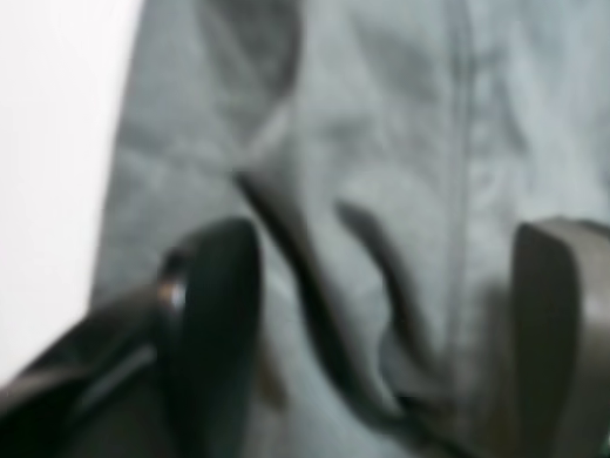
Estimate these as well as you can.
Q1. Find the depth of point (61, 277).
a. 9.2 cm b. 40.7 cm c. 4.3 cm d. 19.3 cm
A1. d. 19.3 cm

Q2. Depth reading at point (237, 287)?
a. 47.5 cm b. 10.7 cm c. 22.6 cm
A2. b. 10.7 cm

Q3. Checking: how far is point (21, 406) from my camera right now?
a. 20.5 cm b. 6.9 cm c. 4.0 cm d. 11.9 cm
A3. b. 6.9 cm

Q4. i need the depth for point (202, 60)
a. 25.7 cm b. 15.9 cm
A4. b. 15.9 cm

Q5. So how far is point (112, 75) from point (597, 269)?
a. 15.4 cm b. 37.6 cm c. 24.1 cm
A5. a. 15.4 cm

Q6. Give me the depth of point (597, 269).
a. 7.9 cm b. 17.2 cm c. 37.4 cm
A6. a. 7.9 cm

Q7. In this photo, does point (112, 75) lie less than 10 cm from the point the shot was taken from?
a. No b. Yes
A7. a. No

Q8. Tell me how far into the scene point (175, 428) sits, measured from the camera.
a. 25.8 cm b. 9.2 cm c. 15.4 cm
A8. b. 9.2 cm

